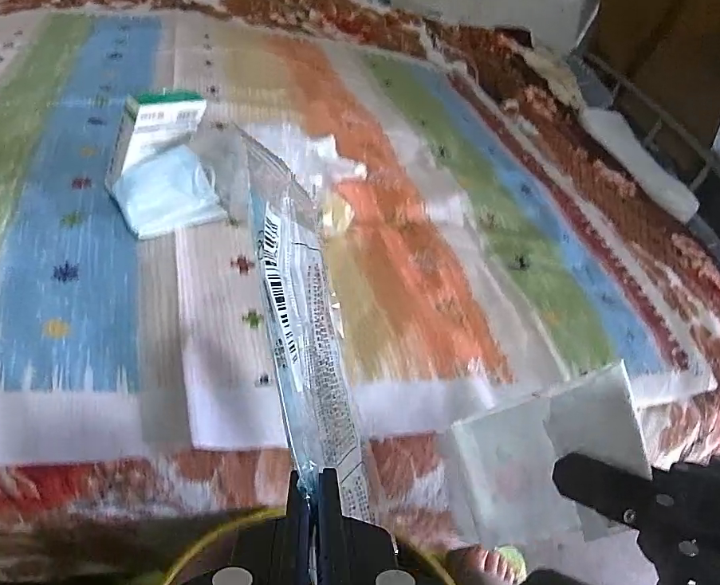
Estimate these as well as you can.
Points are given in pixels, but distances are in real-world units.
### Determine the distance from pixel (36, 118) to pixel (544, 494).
approximately 23.1 inches

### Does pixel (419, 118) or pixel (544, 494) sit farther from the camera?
pixel (419, 118)

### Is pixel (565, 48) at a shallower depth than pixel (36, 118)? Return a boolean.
false

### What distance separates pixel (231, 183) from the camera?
approximately 16.2 inches

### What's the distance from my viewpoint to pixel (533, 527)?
approximately 6.6 inches

